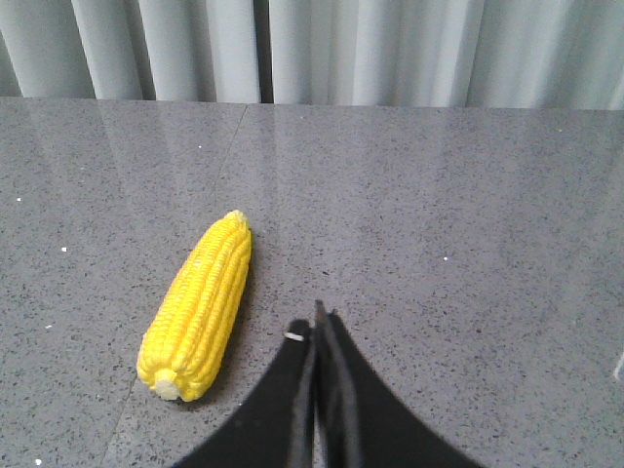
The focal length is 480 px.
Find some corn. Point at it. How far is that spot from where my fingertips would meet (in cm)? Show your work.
Where the fingertips would meet: pixel (321, 354), depth ~ 11.7 cm
Corn: pixel (185, 340), depth ~ 28.7 cm
Forward = object depth - fingertip depth = 28.7 - 11.7 = 17.0 cm
Right of the fingertips ~ -7.6 cm
Down from the fingertips ~ 3.8 cm
Total distance = sqrt(forward**2 + right**2 + down**2) = sqrt(17.0**2 + (-7.6)**2 + 3.8**2) = 19.0 cm
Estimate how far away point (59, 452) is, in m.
0.279
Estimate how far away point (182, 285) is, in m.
0.324
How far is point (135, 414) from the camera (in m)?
0.299
